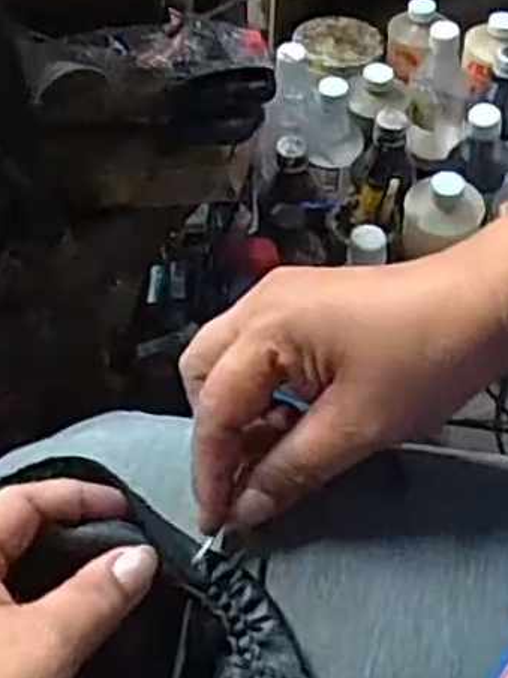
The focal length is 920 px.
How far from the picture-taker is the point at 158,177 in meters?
0.602

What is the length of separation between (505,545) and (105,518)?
14.0 cm

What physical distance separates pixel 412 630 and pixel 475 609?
22mm

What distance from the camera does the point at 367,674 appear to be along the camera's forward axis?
1.056ft

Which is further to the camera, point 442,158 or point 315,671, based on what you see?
point 442,158

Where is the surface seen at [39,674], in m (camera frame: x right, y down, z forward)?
(-0.058, 0.090, 0.268)

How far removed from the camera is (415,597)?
0.326 meters

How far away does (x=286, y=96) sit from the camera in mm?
875

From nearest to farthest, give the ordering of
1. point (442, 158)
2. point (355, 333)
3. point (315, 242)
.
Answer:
1. point (355, 333)
2. point (315, 242)
3. point (442, 158)

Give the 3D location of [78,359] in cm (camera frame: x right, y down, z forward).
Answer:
(-15.1, 1.6, 81.9)

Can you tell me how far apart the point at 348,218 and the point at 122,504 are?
0.561 metres

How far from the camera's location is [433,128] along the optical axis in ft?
3.241

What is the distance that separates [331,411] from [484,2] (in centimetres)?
114.4

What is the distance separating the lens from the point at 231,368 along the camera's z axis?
12.43 inches

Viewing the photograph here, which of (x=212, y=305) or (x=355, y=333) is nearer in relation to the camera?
(x=355, y=333)

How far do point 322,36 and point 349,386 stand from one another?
835 millimetres

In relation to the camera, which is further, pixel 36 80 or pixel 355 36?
pixel 355 36

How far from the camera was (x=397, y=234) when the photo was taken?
0.835 meters

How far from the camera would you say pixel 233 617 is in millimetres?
327

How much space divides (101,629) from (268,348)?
99mm

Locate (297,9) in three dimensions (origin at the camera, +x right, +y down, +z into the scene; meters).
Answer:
(0.057, -0.438, 1.190)

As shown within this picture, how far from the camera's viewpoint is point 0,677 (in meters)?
0.261

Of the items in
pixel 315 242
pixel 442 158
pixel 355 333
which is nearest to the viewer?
pixel 355 333
